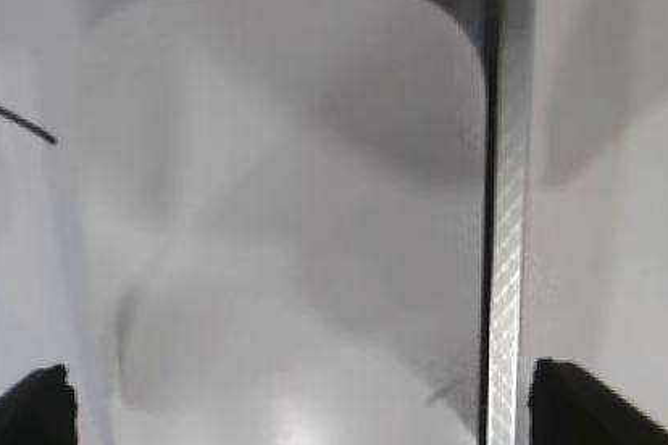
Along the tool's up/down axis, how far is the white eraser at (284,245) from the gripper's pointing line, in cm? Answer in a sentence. The up/down offset of the white eraser at (284,245) from the tool axis, in the tool frame, is 2.4 centimetres up.
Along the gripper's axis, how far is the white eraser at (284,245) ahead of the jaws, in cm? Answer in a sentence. Counting only the direction the gripper points, the white eraser at (284,245) is ahead of the jaw tips by 0.9 centimetres.
